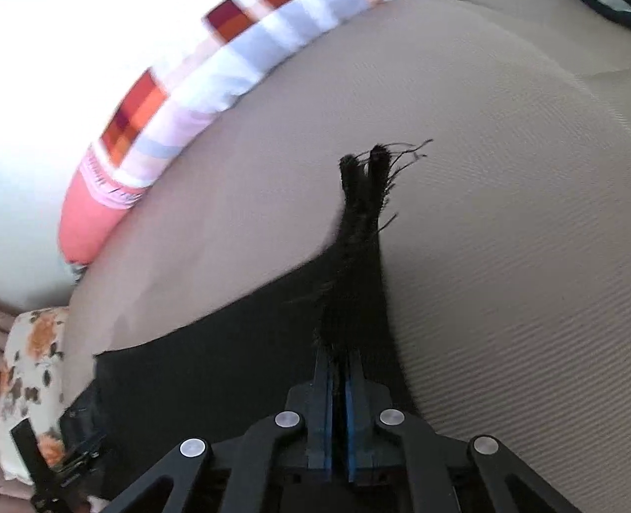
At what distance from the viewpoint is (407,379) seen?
0.144 metres

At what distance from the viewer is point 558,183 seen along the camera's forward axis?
0.426ft

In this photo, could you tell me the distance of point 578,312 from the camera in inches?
4.13

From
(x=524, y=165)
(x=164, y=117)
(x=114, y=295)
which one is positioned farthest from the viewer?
(x=114, y=295)

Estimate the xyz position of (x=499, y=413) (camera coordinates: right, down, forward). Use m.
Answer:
(0.086, 0.073, 0.112)

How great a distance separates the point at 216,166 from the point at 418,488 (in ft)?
1.263

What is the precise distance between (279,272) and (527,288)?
0.167m

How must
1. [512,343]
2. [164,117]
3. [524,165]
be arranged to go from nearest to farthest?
[512,343] < [524,165] < [164,117]

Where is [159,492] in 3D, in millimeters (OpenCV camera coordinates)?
(-39, 54, 49)

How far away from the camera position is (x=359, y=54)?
0.288 m

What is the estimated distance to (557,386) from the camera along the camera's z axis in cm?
9.9

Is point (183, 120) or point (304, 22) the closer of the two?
point (304, 22)

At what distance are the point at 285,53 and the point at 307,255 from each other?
0.321m

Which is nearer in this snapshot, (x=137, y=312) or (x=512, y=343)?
(x=512, y=343)

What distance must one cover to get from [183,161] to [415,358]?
1.481 feet

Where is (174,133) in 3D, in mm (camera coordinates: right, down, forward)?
(-220, -192, 413)

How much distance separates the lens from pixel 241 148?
342 millimetres

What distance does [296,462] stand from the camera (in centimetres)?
6.3

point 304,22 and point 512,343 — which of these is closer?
point 512,343

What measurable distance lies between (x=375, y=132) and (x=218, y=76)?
267 millimetres

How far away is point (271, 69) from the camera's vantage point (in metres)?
0.384

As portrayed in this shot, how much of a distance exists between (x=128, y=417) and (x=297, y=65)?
0.489 meters

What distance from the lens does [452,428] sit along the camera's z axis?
4.75 inches
